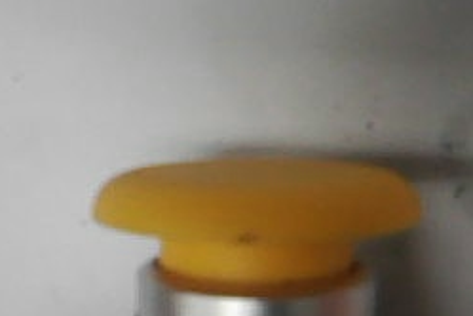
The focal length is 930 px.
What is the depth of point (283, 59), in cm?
13.4
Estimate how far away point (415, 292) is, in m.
0.140
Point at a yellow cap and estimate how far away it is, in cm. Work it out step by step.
Pixel: (247, 223)
Edges: (109, 225), (411, 225)
Size in pixels = 411 - 109 = 302 px
Real size ≈ 3.6 cm
Distance from the camera = focal length * real size / size in pixels = 930 * 3.6 / 302 = 11.1 cm
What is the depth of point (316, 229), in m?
0.103
